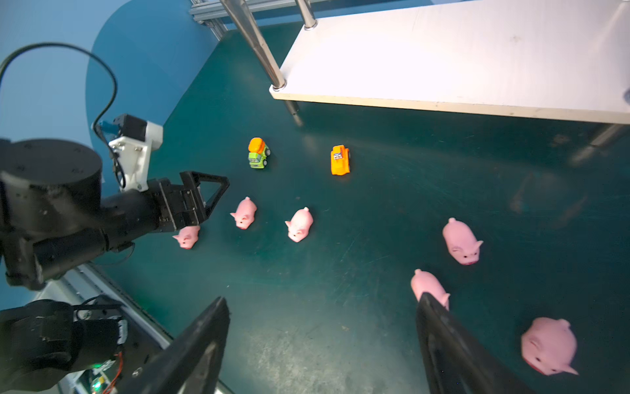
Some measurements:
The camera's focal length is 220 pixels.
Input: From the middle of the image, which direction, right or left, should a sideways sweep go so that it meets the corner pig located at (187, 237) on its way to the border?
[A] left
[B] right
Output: A
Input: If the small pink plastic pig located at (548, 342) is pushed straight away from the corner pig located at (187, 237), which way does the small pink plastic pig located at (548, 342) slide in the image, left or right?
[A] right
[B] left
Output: A
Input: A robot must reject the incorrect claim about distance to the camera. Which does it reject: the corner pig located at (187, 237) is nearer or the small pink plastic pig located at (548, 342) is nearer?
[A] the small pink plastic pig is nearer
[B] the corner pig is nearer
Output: B
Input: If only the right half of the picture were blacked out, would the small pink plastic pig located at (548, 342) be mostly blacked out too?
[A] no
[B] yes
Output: B
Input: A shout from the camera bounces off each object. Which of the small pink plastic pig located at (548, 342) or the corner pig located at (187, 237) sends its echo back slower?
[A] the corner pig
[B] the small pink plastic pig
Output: A
